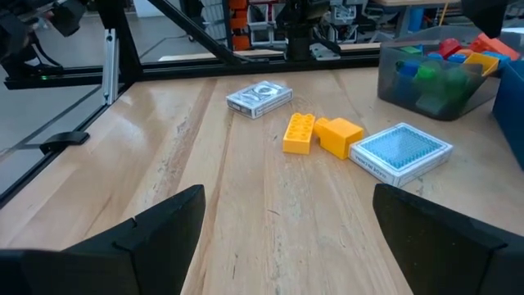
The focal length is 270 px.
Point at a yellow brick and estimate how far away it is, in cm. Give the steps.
Position in the image: (297, 136)
Edges: (286, 131), (311, 135)
Apparent size = √((311 - 286)² + (135 - 131)²) = 25 px
Physical size ≈ 3.1 cm
Depth = focal length · physical size / apparent size = 270 · 3.1 / 25 = 33.5 cm
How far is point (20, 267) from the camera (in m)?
0.036
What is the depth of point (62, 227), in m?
0.252
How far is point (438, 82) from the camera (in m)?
0.346
